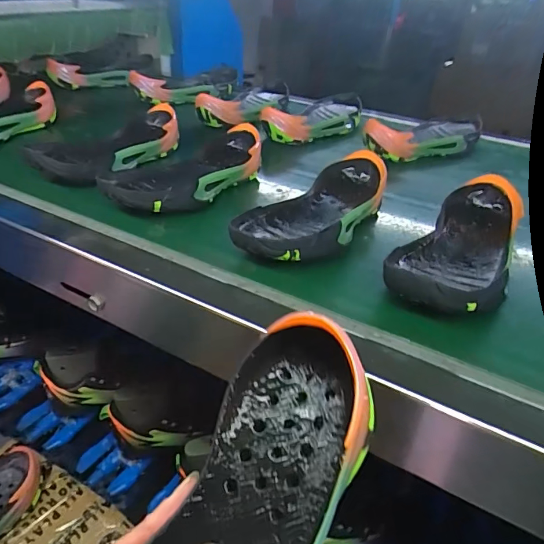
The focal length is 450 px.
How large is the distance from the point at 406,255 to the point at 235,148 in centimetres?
31.8

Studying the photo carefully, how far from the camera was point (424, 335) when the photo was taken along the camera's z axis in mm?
383

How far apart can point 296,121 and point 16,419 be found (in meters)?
0.686

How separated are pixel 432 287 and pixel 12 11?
869 mm

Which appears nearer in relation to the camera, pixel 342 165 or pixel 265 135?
pixel 342 165

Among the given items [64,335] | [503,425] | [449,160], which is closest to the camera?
[503,425]

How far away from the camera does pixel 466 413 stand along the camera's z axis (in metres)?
0.294

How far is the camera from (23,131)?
0.712 m

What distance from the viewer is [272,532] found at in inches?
8.68

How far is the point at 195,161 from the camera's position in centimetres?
59.8

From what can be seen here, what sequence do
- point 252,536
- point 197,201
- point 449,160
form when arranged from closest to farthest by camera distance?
point 252,536
point 197,201
point 449,160

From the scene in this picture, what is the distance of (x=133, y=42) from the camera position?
1.101 m

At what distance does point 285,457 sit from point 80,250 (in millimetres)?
297

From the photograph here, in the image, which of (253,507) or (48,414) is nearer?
(253,507)

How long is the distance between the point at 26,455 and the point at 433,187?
26.18 inches

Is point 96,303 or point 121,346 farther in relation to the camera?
point 121,346

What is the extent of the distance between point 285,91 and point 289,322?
2.518 feet

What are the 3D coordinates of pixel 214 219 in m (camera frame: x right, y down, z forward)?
(-0.065, -0.061, 0.513)

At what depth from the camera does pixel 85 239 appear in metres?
0.452

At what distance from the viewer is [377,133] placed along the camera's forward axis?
0.675m

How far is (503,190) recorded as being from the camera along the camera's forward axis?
497 millimetres

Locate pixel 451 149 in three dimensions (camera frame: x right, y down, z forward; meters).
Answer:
(0.285, -0.196, 0.714)

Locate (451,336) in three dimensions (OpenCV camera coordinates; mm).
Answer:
(152, 54, 378)
